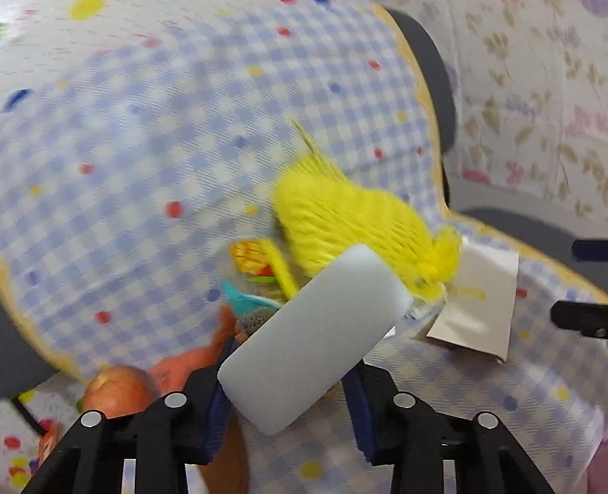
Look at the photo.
**Question:** Need to know the nearer one: point (307, 312) or point (96, 123).
A) point (307, 312)
B) point (96, 123)
**Answer:** A)

**Question:** Please determine how far apart point (307, 312) and point (192, 387) are.
A) 38.3 centimetres
B) 4.5 centimetres
C) 18.7 centimetres
D) 9.1 centimetres
**Answer:** B)

**Question:** Which one is closer to the lens, point (531, 205) or point (192, 387), in this image?
A) point (531, 205)
B) point (192, 387)
**Answer:** B)

**Question:** As seen in the photo, which lies farther from the camera: point (158, 123) or point (210, 290)?
A) point (210, 290)
B) point (158, 123)
**Answer:** A)

**Question:** Depth estimate for point (284, 21), please.
A) 13.6 centimetres
B) 6.8 centimetres
C) 27.1 centimetres
D) 53.9 centimetres
**Answer:** C)

**Question:** Point (284, 21) is how far from point (158, 123)?
A) 19.9 centimetres
B) 11.5 centimetres
**Answer:** A)

